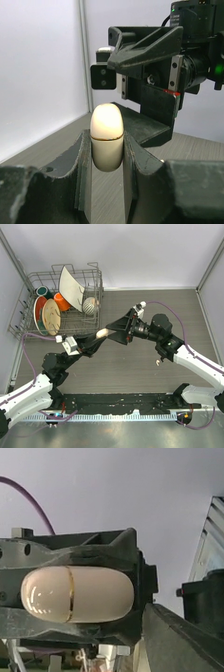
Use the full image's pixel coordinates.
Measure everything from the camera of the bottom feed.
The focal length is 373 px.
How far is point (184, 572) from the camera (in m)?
0.824
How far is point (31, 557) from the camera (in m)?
0.239
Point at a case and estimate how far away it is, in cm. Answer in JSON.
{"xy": [81, 593], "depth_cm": 15.4}
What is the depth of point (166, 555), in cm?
80.1
